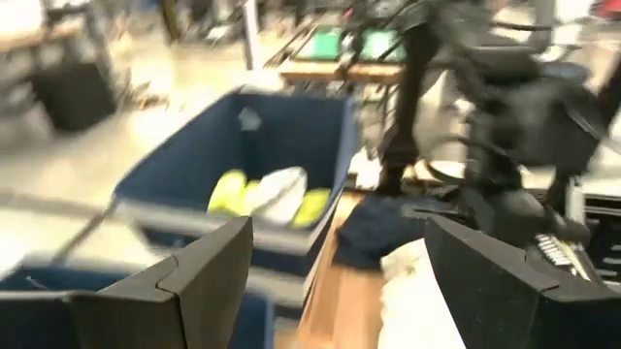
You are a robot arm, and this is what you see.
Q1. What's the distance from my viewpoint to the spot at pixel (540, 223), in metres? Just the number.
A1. 0.295

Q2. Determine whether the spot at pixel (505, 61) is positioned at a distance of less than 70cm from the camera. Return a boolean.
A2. true

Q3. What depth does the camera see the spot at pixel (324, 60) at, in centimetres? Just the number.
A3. 180.4

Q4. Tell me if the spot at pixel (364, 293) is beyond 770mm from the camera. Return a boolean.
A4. false

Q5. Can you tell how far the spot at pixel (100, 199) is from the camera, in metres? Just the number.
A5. 2.208

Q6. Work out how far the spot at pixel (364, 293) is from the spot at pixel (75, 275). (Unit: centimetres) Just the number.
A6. 43.0

